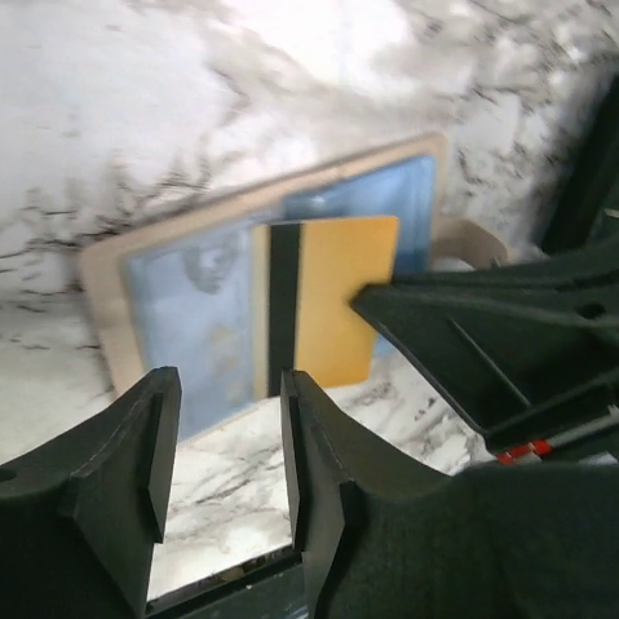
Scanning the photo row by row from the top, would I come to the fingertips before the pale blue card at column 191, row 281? No.
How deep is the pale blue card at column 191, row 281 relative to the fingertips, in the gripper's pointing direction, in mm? 40 millimetres or so.
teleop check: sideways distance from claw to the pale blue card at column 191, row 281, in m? Close to 0.014 metres left.
